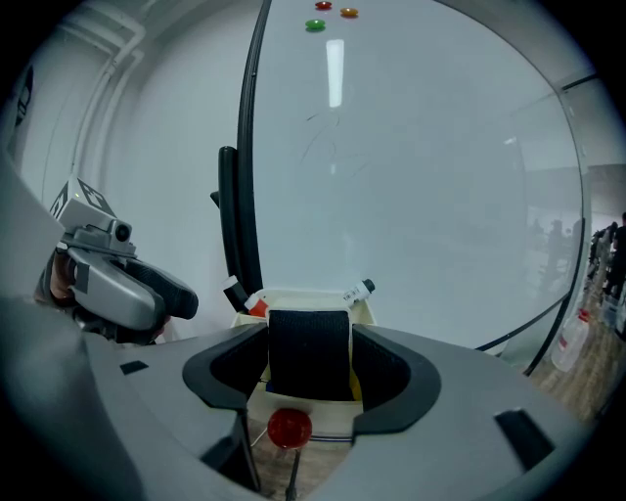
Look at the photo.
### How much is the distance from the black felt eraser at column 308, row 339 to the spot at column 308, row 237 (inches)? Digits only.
3.8

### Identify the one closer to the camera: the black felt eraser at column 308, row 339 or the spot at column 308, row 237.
black felt eraser at column 308, row 339

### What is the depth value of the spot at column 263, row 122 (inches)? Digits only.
5.2

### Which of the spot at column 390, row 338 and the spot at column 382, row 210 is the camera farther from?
spot at column 382, row 210

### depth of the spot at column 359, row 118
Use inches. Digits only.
4.7

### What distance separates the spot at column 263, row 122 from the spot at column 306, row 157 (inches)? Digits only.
2.7

